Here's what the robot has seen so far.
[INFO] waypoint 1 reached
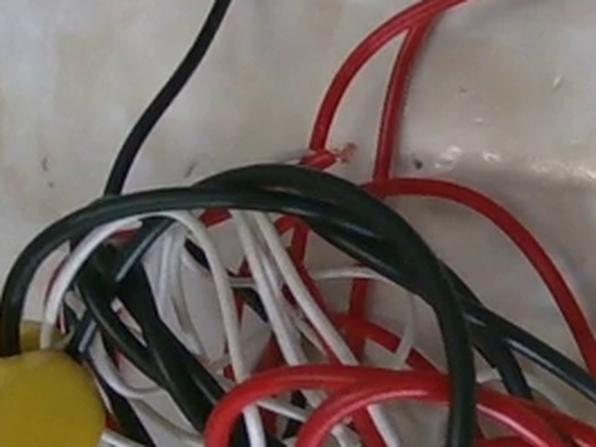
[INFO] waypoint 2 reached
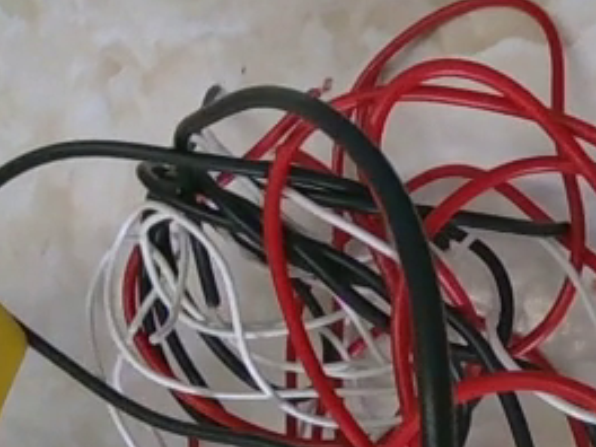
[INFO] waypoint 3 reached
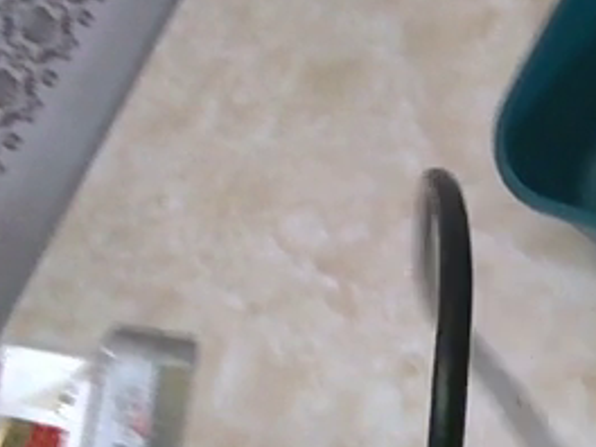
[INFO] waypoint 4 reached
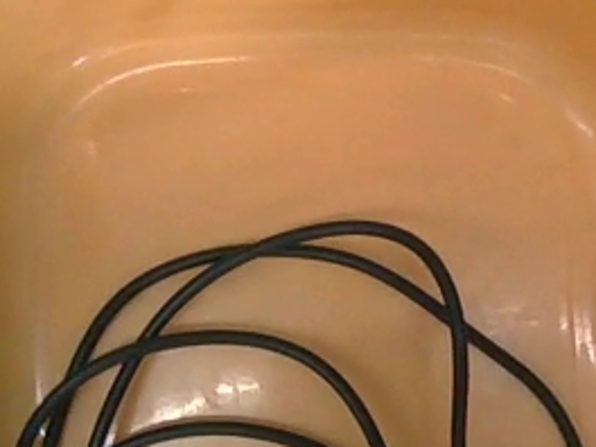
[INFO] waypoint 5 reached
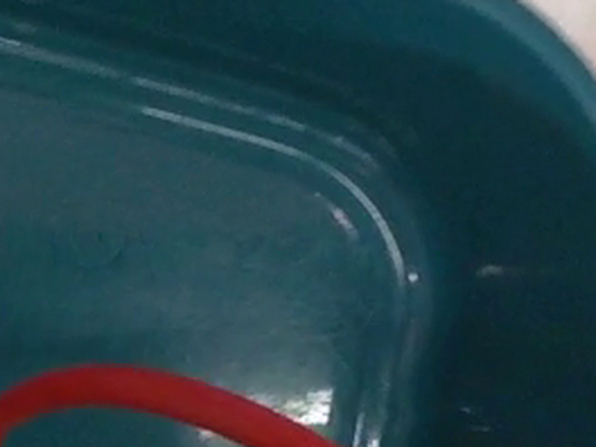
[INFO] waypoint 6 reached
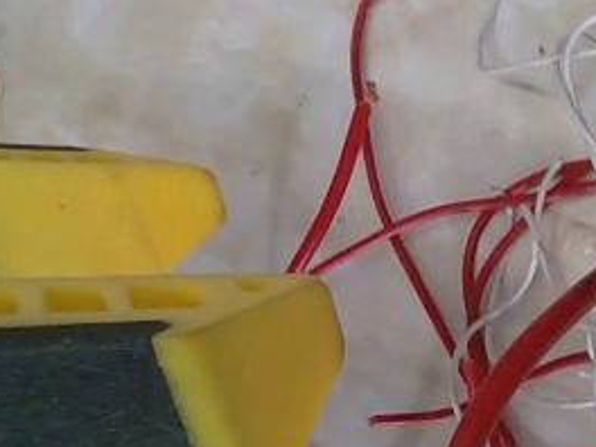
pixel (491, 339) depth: 25.5 centimeters
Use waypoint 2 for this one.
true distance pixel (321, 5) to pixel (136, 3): 8.2 centimeters
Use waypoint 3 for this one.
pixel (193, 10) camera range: 73.7 centimeters
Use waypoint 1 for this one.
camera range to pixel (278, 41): 20.1 centimeters
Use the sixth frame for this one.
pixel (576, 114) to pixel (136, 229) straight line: 12.4 centimeters
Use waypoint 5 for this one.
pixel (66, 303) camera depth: 16.5 centimeters
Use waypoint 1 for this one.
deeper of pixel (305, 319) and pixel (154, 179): pixel (154, 179)
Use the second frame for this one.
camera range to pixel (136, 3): 31.9 centimeters
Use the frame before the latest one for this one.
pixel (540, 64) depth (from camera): 12.6 centimeters
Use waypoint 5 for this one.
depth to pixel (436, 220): 17.3 centimeters
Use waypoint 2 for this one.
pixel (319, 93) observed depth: 26.4 centimeters
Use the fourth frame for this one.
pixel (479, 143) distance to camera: 19.9 centimeters
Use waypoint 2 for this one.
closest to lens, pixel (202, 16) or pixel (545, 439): pixel (545, 439)
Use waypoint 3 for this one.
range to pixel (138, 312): 58.5 centimeters
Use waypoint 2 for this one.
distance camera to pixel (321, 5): 26.8 centimeters
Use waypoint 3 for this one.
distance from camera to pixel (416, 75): 52.4 centimeters
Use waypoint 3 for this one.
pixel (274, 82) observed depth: 61.4 centimeters
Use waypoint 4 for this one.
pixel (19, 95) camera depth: 19.2 centimeters
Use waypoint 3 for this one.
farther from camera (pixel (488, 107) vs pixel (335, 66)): pixel (335, 66)
